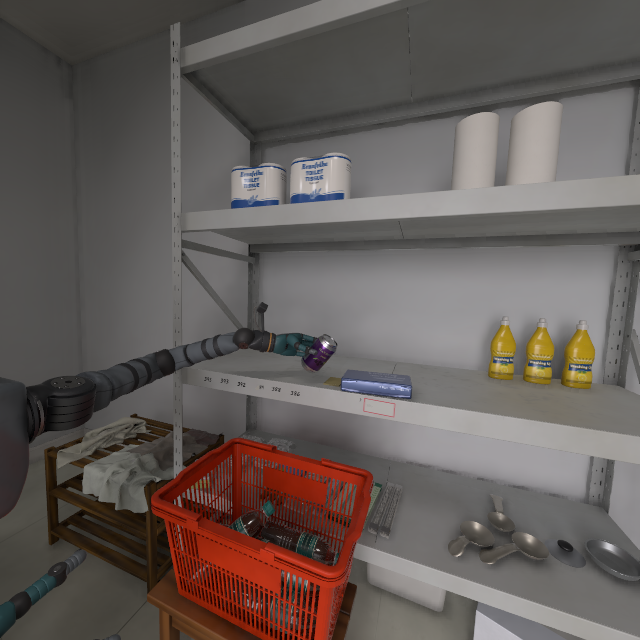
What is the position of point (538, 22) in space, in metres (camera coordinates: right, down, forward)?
(0.606, -0.825, 0.777)

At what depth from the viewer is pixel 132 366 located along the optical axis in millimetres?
706

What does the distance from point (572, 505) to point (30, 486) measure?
8.629 ft

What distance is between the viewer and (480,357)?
1.160 m

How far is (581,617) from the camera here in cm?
65.4

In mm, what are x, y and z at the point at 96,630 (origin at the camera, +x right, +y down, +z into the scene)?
(-741, 1029, 928)

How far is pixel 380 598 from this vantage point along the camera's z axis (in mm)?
1059

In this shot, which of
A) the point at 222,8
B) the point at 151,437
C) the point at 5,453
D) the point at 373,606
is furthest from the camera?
the point at 222,8

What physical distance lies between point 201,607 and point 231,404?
3.321 ft

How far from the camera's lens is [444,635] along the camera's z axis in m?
0.949

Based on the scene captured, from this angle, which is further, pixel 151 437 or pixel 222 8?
pixel 222 8

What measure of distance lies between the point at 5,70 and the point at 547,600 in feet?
10.691

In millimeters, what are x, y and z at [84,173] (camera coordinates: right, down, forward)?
(-1591, -990, 1893)

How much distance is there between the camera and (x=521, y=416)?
0.679m

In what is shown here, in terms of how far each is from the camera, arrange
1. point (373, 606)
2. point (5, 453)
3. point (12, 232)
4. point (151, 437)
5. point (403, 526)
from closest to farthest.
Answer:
1. point (5, 453)
2. point (403, 526)
3. point (373, 606)
4. point (151, 437)
5. point (12, 232)

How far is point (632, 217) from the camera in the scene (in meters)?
0.775

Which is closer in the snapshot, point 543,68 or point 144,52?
point 543,68

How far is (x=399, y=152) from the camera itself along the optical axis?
1213 mm

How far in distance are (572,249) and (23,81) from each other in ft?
9.769

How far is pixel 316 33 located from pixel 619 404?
1.350m

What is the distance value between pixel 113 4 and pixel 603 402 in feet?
8.973

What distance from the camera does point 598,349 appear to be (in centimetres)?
102.8
